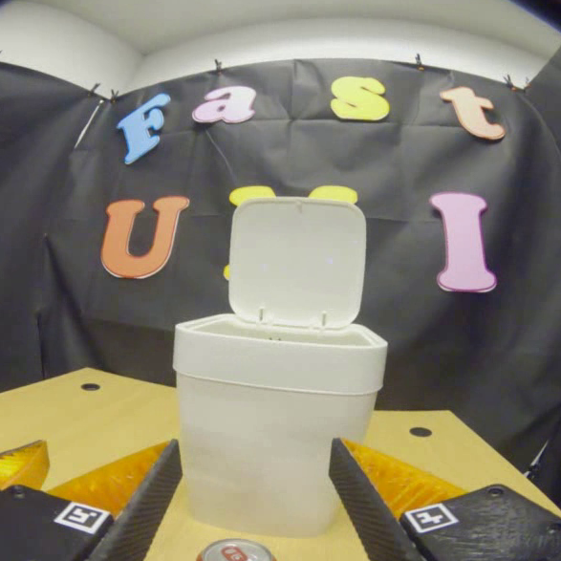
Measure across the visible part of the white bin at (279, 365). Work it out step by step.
True span ≈ 18.6 cm
Edge pixels: (174, 358), (383, 374)
Apparent span = √((383 - 174)² + (374 - 358)²) = 210 px
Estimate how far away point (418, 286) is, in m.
0.684
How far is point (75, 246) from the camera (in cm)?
88.1
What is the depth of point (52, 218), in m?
0.879
